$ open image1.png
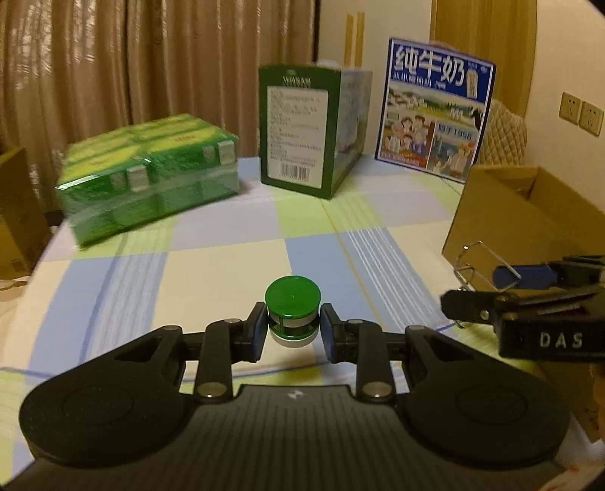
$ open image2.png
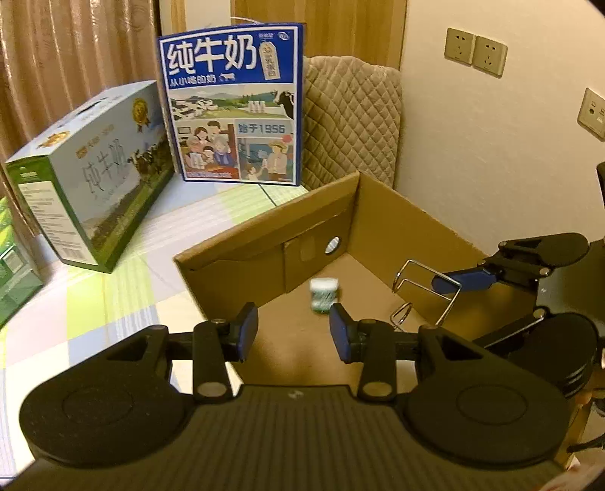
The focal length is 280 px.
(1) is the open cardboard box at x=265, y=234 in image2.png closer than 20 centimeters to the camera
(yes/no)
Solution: no
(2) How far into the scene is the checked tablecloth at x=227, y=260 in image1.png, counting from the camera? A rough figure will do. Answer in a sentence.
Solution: The checked tablecloth at x=227, y=260 in image1.png sits about 31 centimeters away.
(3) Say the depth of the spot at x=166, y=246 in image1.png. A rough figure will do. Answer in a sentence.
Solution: It's roughly 32 centimeters from the lens.
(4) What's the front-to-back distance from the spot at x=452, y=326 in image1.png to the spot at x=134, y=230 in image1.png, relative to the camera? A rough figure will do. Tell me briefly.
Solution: 10 centimeters.
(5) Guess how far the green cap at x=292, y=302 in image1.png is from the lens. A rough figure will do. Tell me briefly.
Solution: Roughly 14 centimeters from the viewpoint.
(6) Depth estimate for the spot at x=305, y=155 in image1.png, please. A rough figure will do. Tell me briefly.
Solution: Maybe 41 centimeters.
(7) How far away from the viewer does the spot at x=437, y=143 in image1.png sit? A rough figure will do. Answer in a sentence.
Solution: It's about 51 centimeters away.
